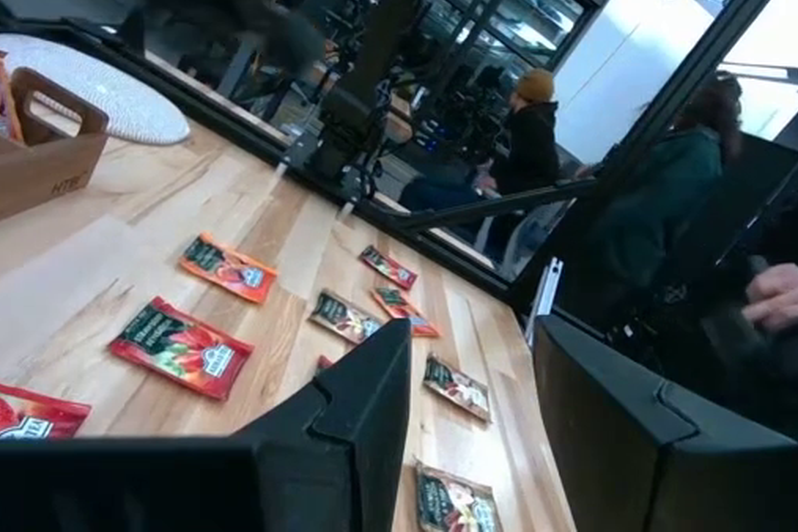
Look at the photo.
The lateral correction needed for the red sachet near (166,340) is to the left.
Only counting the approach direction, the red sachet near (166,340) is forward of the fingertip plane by 190 mm.
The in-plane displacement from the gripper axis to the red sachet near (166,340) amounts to 180 mm left and 108 mm down.
